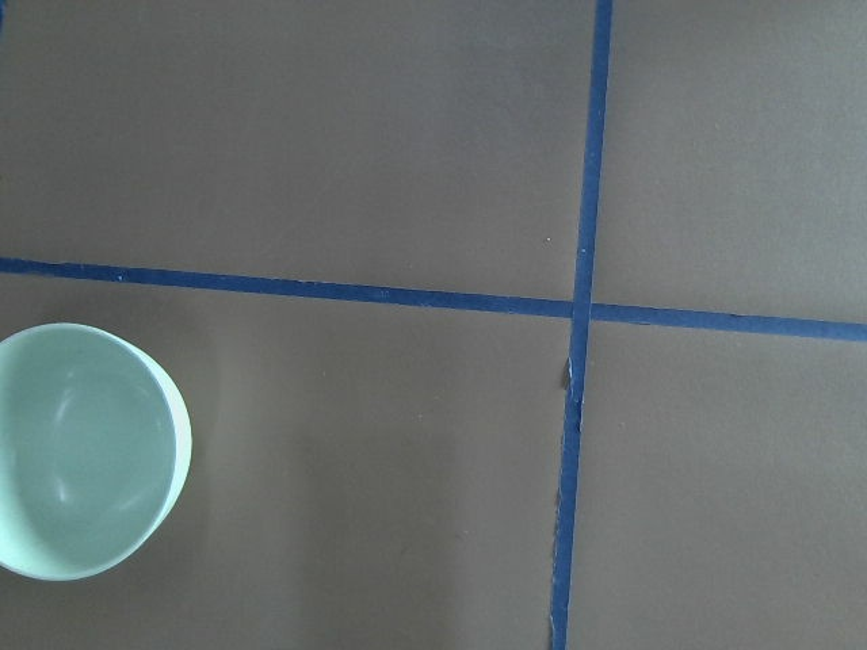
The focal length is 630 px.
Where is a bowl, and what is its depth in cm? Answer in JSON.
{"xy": [95, 420], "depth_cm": 38.7}
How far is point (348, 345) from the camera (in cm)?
38.3
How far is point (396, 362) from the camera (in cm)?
38.0
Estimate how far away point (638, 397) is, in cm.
36.6
